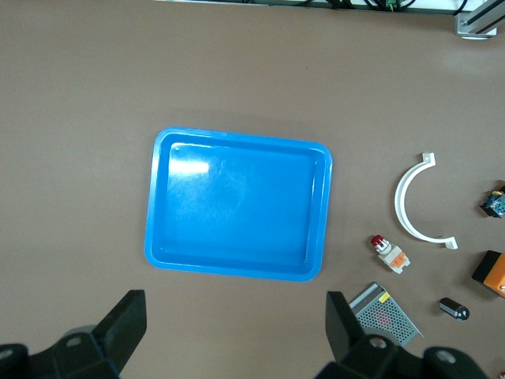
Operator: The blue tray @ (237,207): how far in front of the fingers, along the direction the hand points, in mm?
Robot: roughly 437mm
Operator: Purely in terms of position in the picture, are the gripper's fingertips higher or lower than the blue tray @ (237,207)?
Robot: lower
